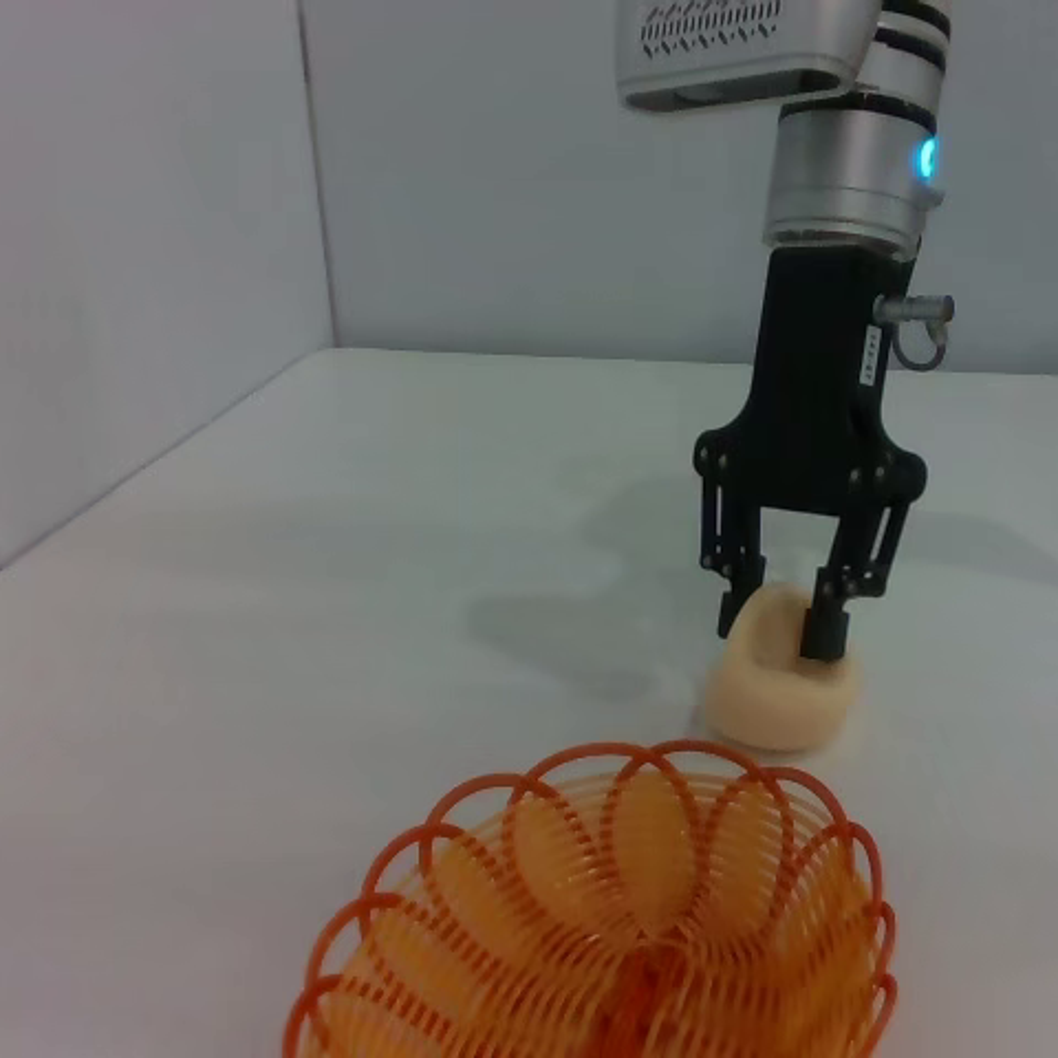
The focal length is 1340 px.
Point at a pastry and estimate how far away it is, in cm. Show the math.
Pixel: (779, 695)
Edge pixels: (725, 644), (847, 711)
Size in pixels = √((847 − 725)² + (711 − 644)²) = 139 px
Real size ≈ 5.0 cm
Depth = focal length × real size ÷ size in pixels = 1340 × 5.0 ÷ 139 = 48.2 cm
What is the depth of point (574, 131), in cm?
87.5
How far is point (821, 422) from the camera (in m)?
0.453
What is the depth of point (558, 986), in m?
0.363
